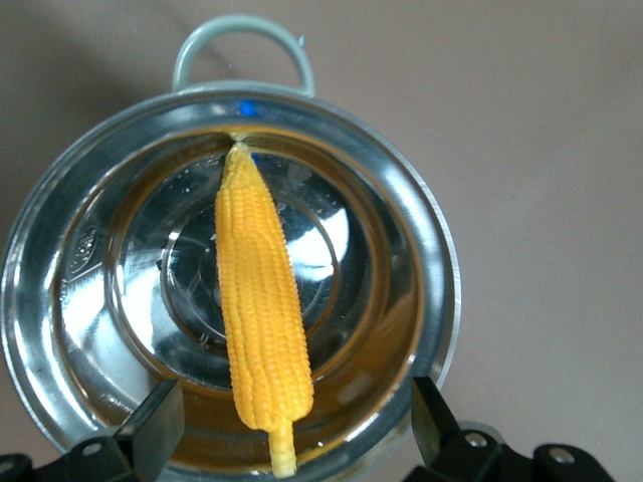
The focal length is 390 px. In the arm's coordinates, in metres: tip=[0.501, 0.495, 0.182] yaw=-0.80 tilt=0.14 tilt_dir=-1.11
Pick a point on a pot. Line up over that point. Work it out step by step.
Pot: at (113, 310)
Where the gripper would land: (289, 325)
Offset right in the image ≈ -0.119 m
Offset up in the image ≈ -0.002 m
Image right, in the arm's axes = (cos(yaw), sin(yaw)) = (cos(-0.80), sin(-0.80)) = (0.697, -0.717)
Image up, in the arm's axes = (-sin(yaw), cos(yaw)) = (0.717, 0.697)
Move = offset right · image right + offset up · image up = -0.119 · (0.697, -0.717) + (-0.002) · (0.717, 0.697) = (-0.084, 0.084) m
Goal = tip + move = (0.501, 0.495) + (-0.084, 0.084) = (0.417, 0.579) m
Length of the move = √((-0.084)² + 0.084²) = 0.119 m
Lined up to begin with (within 0.02 m)? 0.119 ≥ 0.02, so no
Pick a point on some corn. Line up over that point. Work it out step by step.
Corn: at (259, 298)
Where the gripper would land: (289, 325)
Offset right in the image ≈ -0.017 m
Offset up in the image ≈ 0.017 m
Image right, in the arm's axes = (cos(yaw), sin(yaw)) = (cos(-0.80), sin(-0.80)) = (0.697, -0.717)
Image up, in the arm's axes = (-sin(yaw), cos(yaw)) = (0.717, 0.697)
Move = offset right · image right + offset up · image up = -0.017 · (0.697, -0.717) + 0.017 · (0.717, 0.697) = (0.000, 0.024) m
Goal = tip + move = (0.501, 0.495) + (0.000, 0.024) = (0.501, 0.519) m
Length of the move = √(0.000² + 0.024²) = 0.024 m
Lined up to begin with (within 0.02 m)? 0.024 ≥ 0.02, so no
